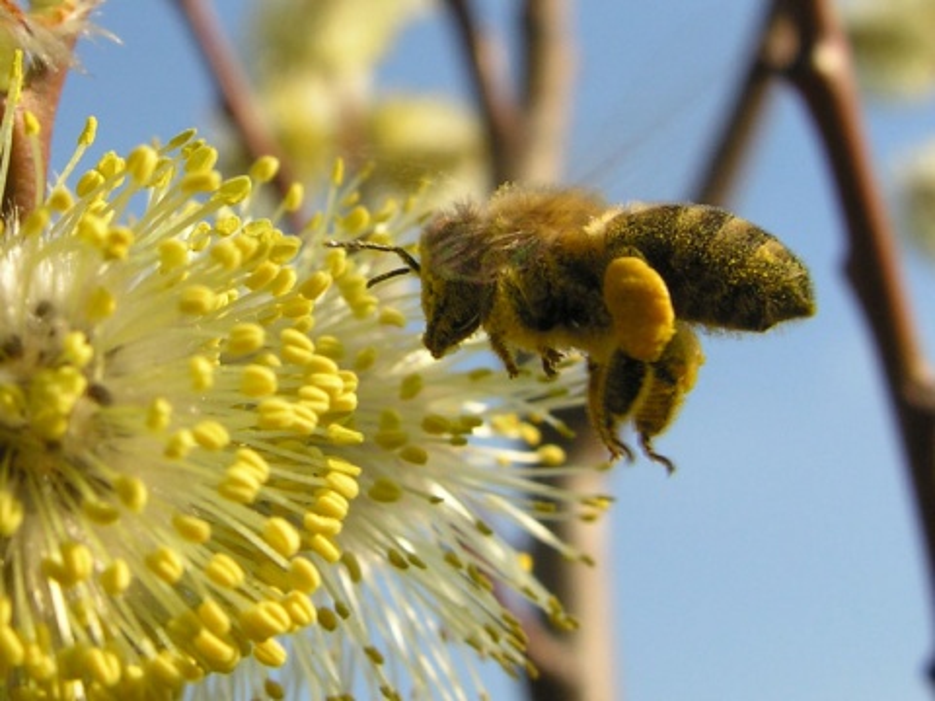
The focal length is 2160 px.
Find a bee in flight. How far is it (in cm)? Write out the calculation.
Location: (600, 291)
Edges: (328, 244), (811, 314)
Apparent span = √((811 - 328)² + (314 - 244)²) = 488 px
Real span ≈ 1.6 cm
Depth = focal length · real span / apparent span = 2160 · 1.6 / 488 = 7.1 cm
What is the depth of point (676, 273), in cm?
6.9
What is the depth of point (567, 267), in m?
0.07
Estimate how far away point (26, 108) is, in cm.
7.3
